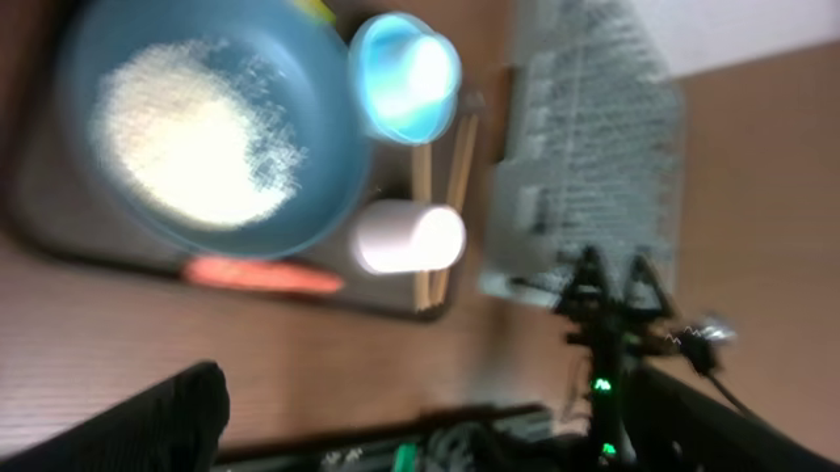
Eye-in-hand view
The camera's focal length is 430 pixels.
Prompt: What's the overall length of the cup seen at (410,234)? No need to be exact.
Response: around 11 centimeters

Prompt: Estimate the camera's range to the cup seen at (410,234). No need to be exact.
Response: around 38 centimeters

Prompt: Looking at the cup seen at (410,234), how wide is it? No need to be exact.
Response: around 7 centimeters

